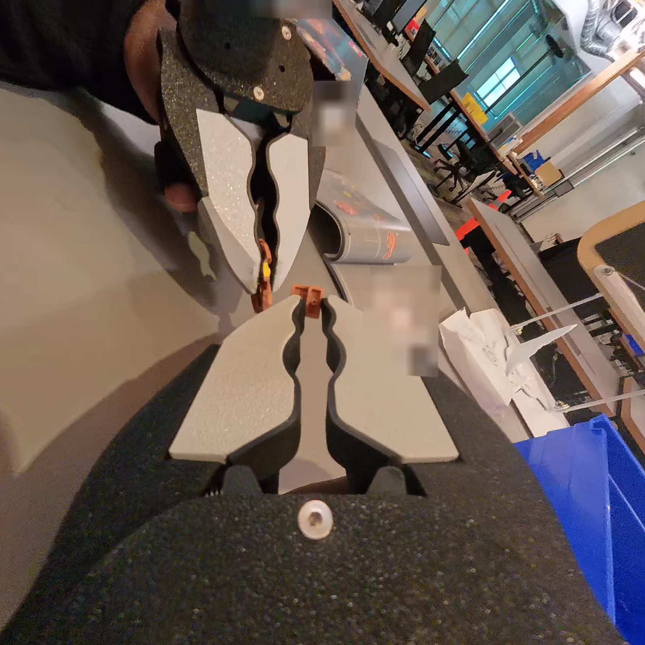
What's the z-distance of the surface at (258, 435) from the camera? ~6.7 centimetres
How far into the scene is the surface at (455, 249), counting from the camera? ~58.9 centimetres
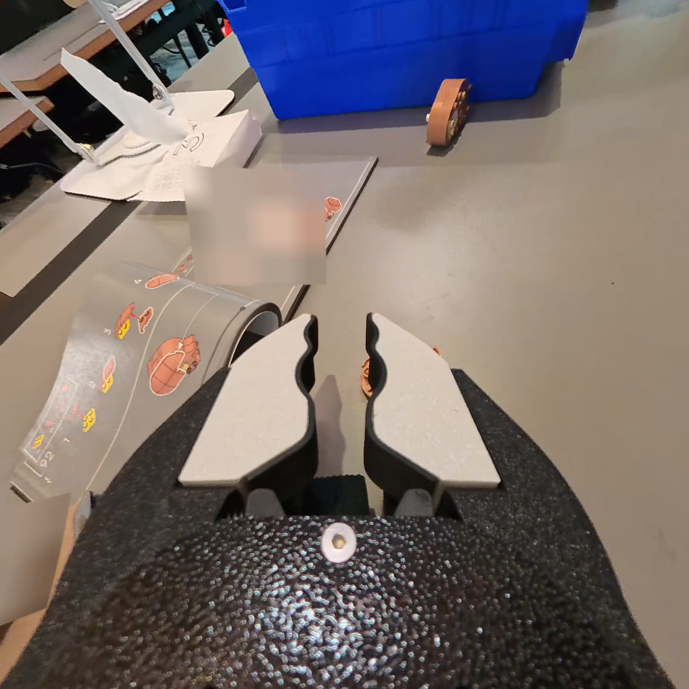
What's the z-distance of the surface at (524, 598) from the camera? ~4.4 centimetres
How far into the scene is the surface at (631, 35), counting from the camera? ~27.0 centimetres
